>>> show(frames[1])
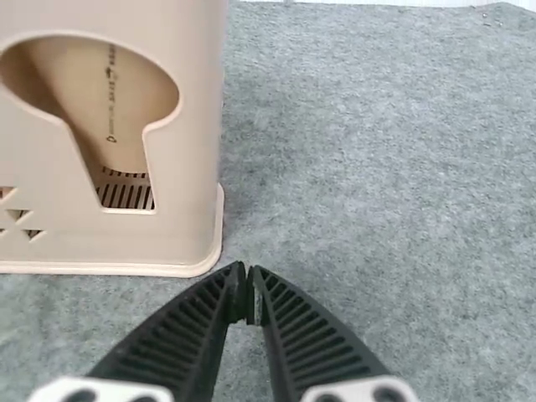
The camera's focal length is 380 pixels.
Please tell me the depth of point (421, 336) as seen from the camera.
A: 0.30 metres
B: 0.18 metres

B: 0.18 metres

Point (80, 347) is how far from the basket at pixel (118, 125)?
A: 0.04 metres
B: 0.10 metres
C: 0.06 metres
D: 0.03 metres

B: 0.10 metres

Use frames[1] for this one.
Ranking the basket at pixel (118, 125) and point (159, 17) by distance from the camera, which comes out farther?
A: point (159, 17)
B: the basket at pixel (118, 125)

B: the basket at pixel (118, 125)

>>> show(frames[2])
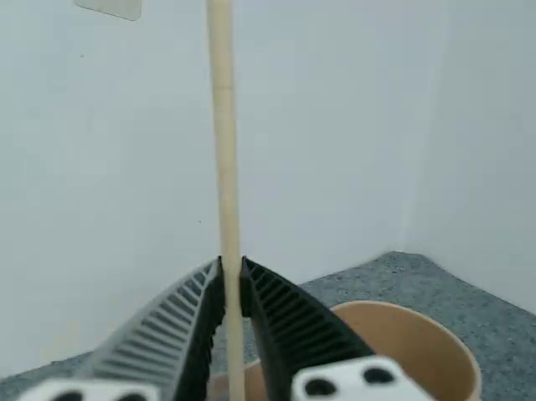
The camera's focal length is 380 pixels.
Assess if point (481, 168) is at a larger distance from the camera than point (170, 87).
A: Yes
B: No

A: Yes

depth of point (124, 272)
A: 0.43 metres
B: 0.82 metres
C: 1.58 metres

A: 0.43 metres

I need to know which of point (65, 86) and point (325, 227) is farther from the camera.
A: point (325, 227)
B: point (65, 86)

A: point (325, 227)

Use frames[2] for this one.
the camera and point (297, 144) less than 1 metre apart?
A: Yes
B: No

A: Yes

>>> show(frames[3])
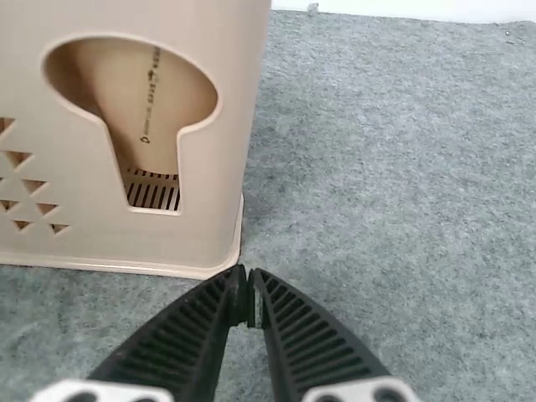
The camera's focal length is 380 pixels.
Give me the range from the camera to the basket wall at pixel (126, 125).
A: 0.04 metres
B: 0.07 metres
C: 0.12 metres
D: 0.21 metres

C: 0.12 metres

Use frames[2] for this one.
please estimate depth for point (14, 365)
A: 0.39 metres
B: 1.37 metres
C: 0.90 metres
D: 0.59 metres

A: 0.39 metres

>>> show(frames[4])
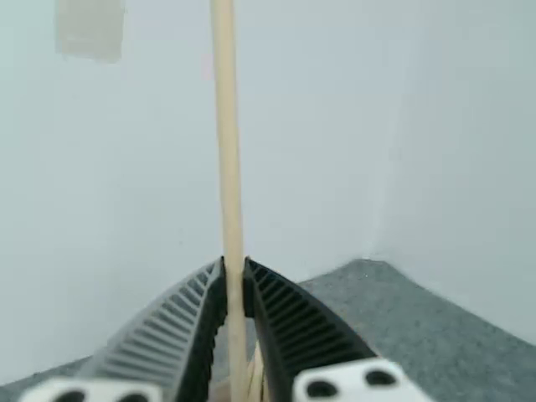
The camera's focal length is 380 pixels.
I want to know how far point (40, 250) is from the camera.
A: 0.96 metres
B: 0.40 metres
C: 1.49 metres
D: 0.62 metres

B: 0.40 metres

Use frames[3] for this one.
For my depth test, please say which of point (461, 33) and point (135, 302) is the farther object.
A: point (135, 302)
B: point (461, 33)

B: point (461, 33)

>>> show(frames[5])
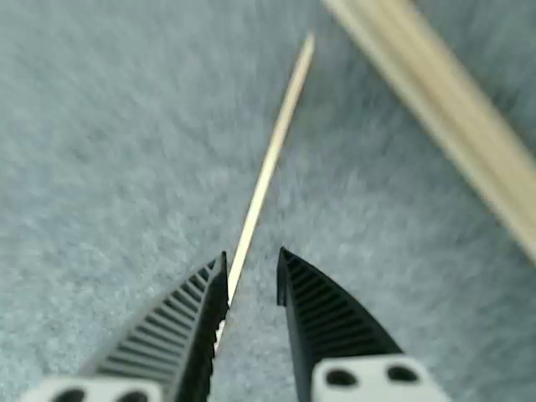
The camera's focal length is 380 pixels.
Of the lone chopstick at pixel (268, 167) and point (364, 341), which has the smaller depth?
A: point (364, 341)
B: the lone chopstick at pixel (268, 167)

A: point (364, 341)

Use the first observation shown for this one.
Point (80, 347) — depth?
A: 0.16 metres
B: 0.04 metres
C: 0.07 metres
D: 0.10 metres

A: 0.16 metres

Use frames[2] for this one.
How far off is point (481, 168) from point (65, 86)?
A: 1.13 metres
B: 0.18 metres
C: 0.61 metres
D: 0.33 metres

C: 0.61 metres

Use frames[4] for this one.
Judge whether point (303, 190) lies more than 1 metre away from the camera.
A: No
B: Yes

A: No

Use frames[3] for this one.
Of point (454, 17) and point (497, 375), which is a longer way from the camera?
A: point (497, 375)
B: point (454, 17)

B: point (454, 17)

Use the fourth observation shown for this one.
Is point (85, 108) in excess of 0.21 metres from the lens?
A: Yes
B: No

A: Yes

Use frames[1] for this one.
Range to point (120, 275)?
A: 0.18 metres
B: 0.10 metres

A: 0.18 metres

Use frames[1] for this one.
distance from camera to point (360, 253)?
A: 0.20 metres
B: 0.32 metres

A: 0.20 metres

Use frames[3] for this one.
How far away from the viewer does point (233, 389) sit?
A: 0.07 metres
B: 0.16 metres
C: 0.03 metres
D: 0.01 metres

B: 0.16 metres

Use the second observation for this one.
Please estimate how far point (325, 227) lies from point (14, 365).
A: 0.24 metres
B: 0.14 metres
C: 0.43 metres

C: 0.43 metres

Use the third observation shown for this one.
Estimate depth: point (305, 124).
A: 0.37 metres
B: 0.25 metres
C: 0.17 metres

B: 0.25 metres

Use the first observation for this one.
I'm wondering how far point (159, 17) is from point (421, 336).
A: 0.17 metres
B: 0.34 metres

A: 0.17 metres

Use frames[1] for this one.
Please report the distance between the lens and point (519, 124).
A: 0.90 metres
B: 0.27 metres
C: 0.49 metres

B: 0.27 metres

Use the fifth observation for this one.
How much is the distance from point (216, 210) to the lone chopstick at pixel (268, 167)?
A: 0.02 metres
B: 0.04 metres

B: 0.04 metres

